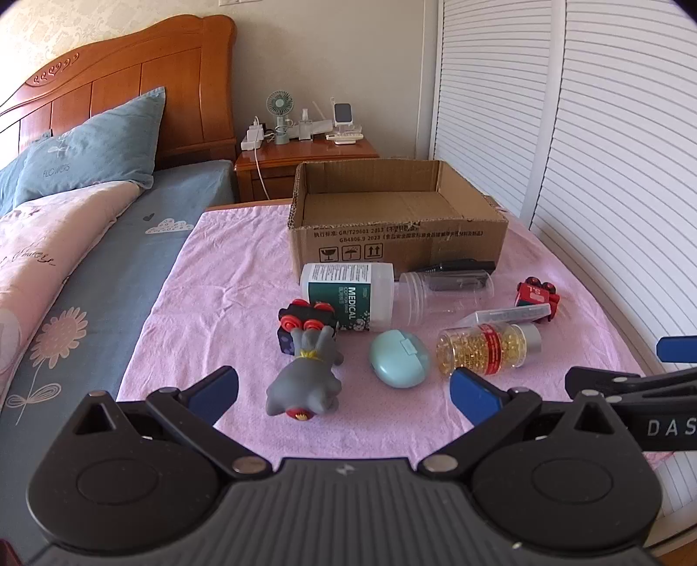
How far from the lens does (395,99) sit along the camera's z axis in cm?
124.8

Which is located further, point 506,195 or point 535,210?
point 506,195

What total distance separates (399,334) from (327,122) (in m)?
1.169

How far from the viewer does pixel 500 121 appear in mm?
809

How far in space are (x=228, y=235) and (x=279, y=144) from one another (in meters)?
0.790

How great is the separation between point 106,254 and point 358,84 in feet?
3.822

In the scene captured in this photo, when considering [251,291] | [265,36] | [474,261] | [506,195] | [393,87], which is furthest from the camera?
[393,87]

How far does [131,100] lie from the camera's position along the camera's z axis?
88.4 centimetres

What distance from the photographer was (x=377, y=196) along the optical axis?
1.786ft

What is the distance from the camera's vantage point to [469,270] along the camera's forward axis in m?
0.318

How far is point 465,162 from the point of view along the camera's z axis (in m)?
1.092

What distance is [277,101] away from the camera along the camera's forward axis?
104.0cm

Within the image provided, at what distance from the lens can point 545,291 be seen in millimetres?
323

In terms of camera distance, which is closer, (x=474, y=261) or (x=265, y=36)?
(x=474, y=261)

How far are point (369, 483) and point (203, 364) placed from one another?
10.98 inches

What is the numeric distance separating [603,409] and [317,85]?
1432mm

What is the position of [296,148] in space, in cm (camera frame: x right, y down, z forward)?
(-17.1, -51.0, 106.2)

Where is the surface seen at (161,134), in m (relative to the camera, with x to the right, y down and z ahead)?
(-0.702, -0.607, 0.999)

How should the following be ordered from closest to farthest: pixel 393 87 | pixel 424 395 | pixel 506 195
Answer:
1. pixel 424 395
2. pixel 506 195
3. pixel 393 87

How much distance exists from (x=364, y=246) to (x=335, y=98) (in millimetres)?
1167

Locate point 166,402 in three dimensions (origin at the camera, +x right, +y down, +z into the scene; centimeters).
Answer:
(-5.3, 3.3, 8.3)

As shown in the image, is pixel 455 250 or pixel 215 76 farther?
pixel 215 76

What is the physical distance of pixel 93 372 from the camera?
363 millimetres
